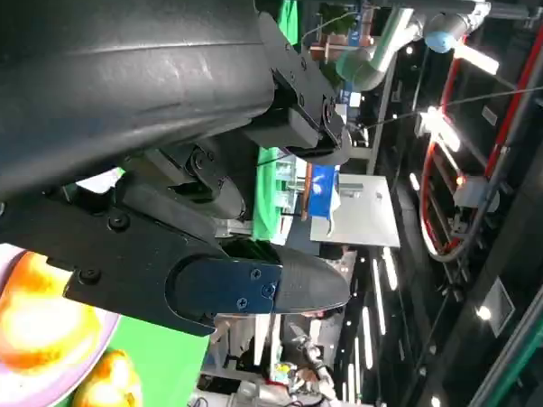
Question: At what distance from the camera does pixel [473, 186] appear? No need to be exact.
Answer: Looking through the camera, pixel [473, 186] is about 4.23 metres away.

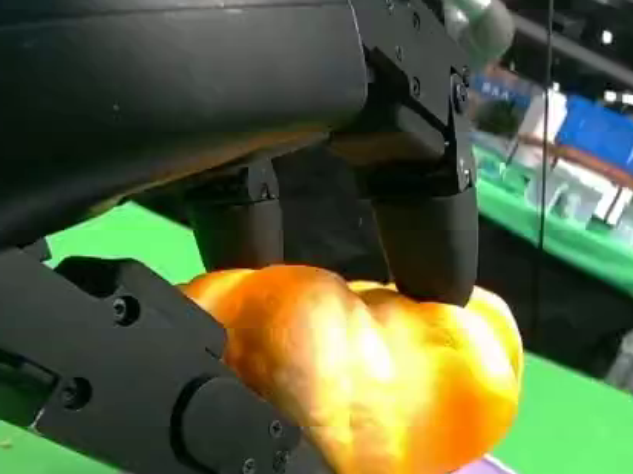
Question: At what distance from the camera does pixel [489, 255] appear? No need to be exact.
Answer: Looking through the camera, pixel [489, 255] is about 0.85 metres away.

